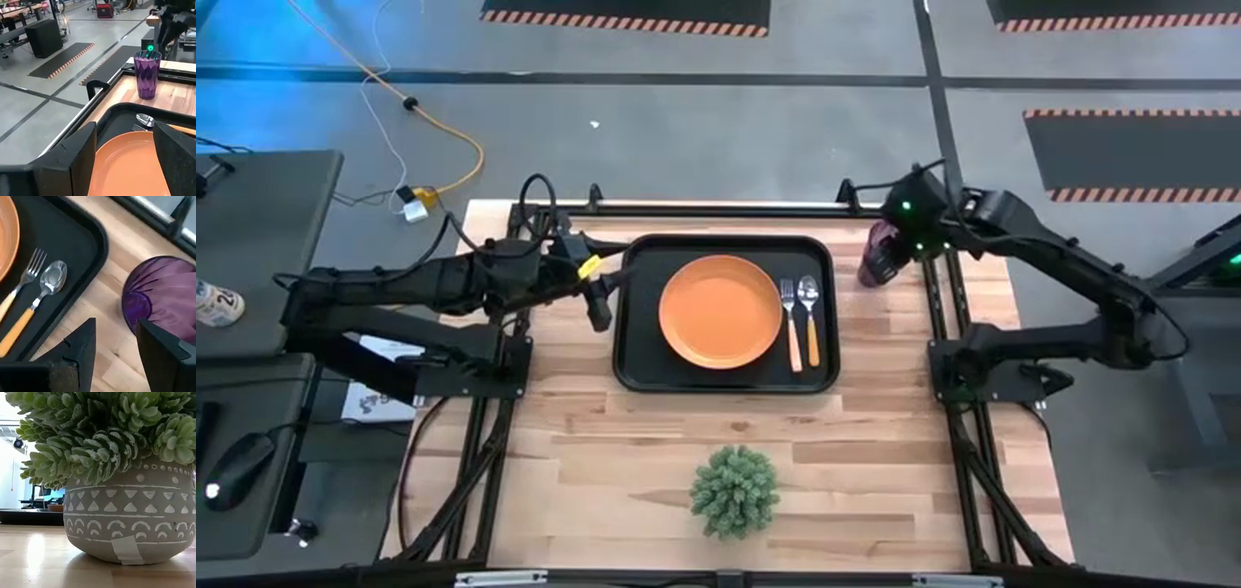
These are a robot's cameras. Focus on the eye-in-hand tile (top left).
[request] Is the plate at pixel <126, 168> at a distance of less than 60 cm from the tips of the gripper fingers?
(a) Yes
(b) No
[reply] (a) Yes
